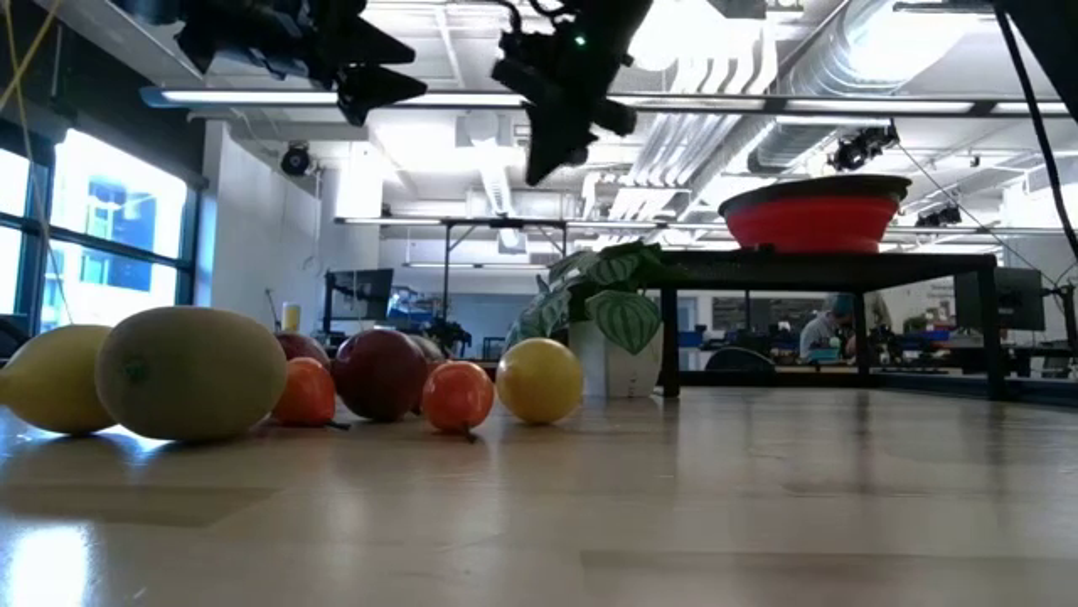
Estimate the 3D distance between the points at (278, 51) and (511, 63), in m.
0.223
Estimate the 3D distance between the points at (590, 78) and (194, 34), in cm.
35.9
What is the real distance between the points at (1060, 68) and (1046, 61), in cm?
1.2
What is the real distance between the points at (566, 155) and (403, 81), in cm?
17.7
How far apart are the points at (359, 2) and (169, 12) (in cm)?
16.7
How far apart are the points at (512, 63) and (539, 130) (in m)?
0.090
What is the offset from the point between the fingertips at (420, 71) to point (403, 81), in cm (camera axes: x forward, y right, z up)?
2.7, -2.2, 0.1
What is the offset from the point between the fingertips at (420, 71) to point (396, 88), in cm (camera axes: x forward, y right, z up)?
2.6, -2.9, -0.5
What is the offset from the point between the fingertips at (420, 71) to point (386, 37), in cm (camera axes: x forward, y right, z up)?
-3.4, -2.2, 1.5
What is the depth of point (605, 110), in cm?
55.6
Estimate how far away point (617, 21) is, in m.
0.462
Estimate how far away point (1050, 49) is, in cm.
40.9
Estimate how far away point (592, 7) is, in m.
0.465
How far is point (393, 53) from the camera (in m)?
0.478
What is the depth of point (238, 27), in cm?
49.1
